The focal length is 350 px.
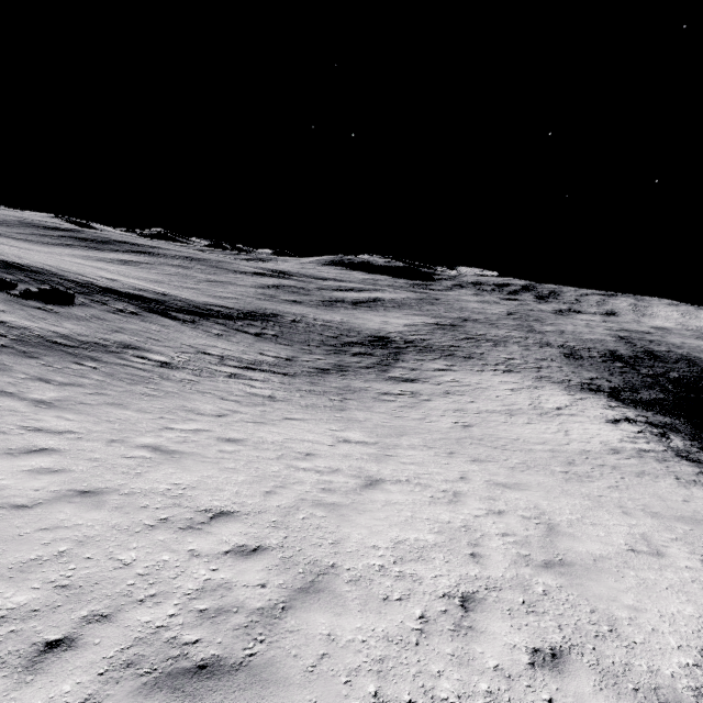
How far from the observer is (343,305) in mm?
61594

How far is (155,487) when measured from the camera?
656 cm

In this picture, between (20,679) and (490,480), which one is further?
(490,480)

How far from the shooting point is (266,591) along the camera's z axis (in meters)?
4.54

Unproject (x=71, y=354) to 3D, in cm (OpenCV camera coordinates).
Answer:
(-1169, 11, 1470)

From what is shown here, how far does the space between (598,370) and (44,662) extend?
4645 centimetres

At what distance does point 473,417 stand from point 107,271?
44.1m

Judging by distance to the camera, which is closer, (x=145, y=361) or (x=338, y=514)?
(x=338, y=514)

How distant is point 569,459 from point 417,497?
8.57 metres

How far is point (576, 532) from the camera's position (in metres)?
7.83

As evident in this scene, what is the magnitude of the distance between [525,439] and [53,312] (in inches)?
1020

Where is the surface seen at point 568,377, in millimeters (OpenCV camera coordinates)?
(20753, 2469, 33625)

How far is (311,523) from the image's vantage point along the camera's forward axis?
6465 mm

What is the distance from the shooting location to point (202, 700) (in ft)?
10.1

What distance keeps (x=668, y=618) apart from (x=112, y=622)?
7.58m

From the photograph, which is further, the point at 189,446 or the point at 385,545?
the point at 189,446

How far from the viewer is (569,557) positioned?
6746mm

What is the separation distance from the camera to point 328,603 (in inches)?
179

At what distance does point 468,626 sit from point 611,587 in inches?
128

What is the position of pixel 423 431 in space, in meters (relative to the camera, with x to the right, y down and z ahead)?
(3.19, 3.53, 15.60)

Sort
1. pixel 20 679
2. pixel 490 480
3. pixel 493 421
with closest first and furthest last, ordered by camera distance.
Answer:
pixel 20 679
pixel 490 480
pixel 493 421

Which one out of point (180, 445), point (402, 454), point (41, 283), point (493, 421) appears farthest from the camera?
point (41, 283)

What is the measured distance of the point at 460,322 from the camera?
59.1 m
